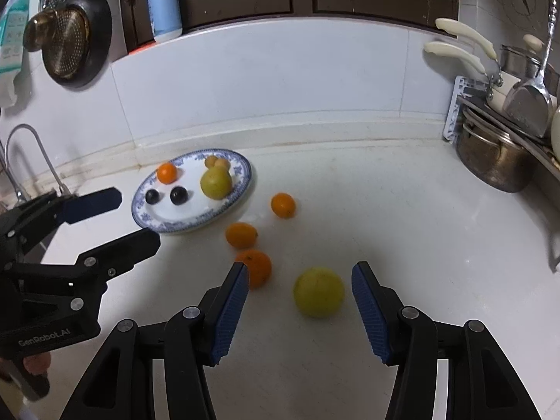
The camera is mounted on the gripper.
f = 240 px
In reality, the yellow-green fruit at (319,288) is 4.6 cm wide.
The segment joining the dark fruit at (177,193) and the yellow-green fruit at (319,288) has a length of 25.9 cm.
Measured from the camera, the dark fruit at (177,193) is 33.0 cm away.
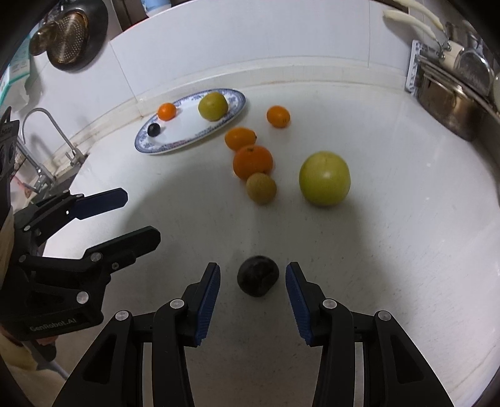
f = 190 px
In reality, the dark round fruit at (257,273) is 3.0 cm wide.
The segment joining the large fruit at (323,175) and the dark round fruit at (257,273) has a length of 9.1 cm.
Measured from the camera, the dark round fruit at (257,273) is 12.6 cm away.
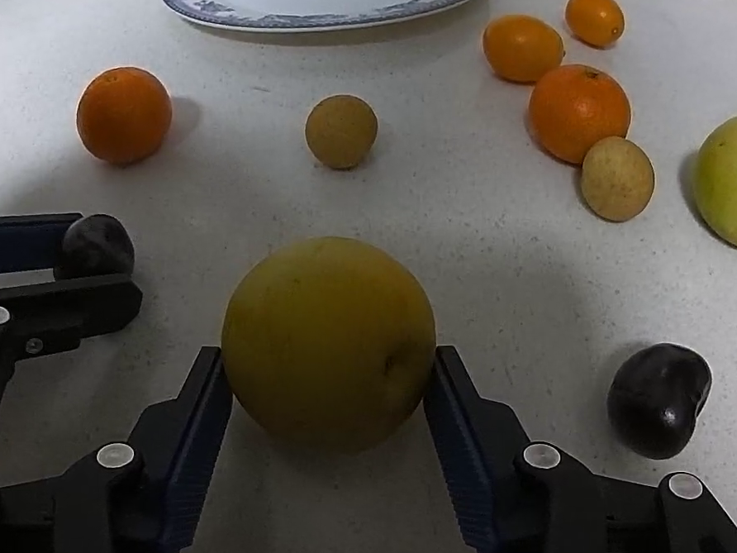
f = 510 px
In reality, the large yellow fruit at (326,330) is 4.3 cm wide.
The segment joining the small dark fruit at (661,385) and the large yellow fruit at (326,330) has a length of 8.4 cm.
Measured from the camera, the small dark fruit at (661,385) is 10.0 cm away.
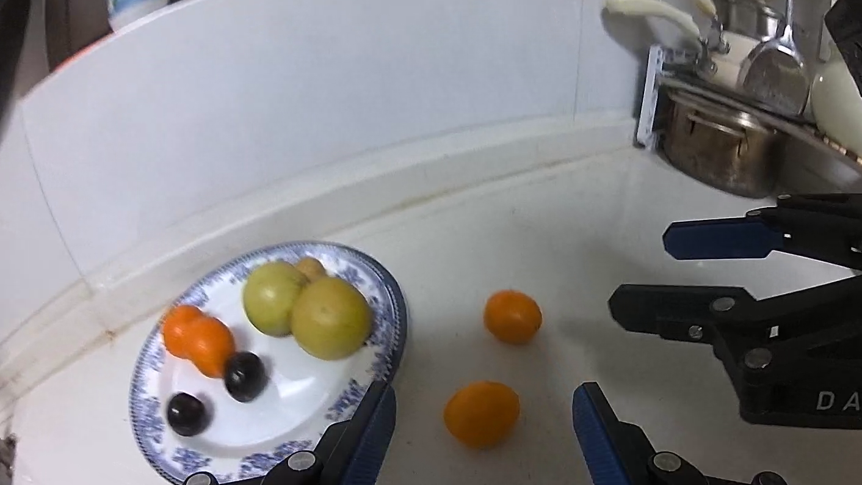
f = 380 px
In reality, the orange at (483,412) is 3.2 cm wide.
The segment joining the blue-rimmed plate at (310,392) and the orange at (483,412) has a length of 10.6 cm.
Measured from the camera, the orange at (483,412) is 16.8 cm away.
